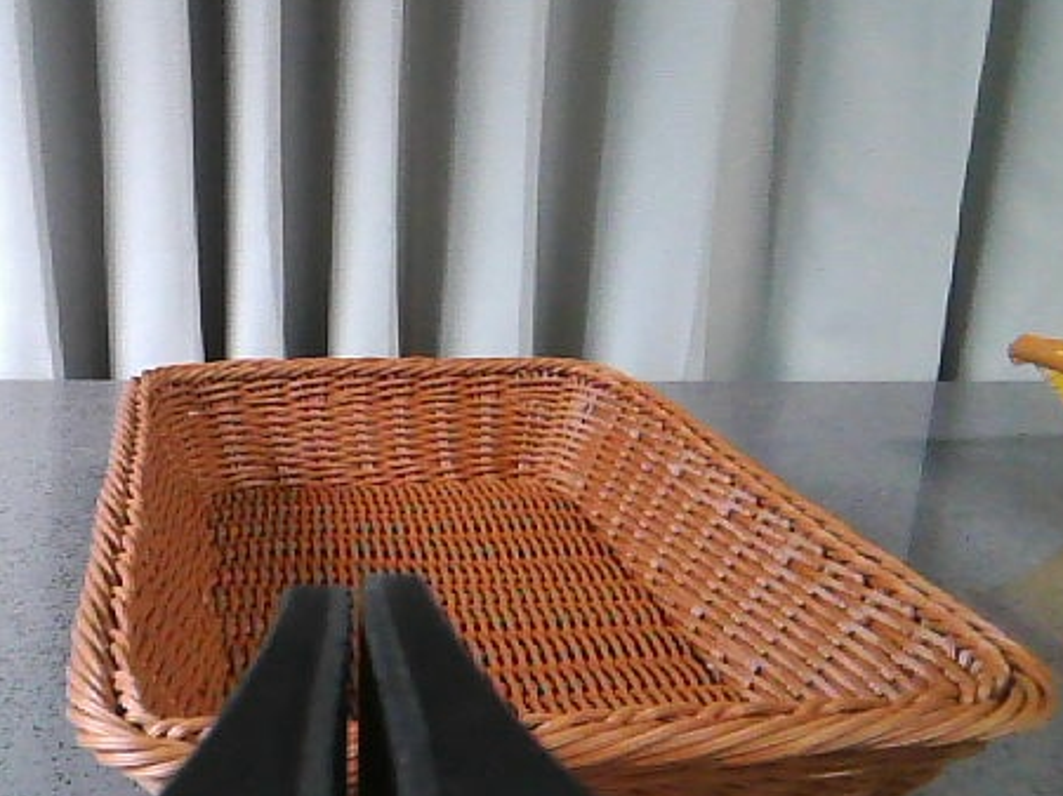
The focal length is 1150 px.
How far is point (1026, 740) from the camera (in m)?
0.381
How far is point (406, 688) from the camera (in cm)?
8.9
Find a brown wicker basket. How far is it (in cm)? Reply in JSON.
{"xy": [795, 561], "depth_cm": 38.5}
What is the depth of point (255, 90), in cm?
73.4
